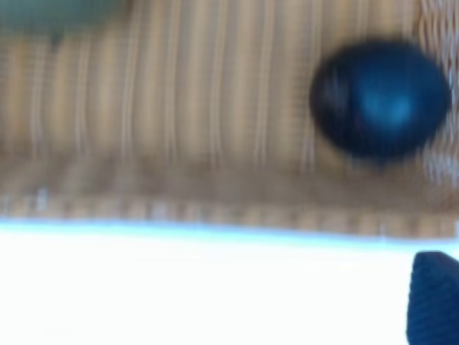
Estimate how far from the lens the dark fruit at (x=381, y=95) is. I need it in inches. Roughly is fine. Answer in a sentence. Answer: From where the picture was taken, the dark fruit at (x=381, y=95) is about 11 inches away.
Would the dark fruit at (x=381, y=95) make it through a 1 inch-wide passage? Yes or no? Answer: No
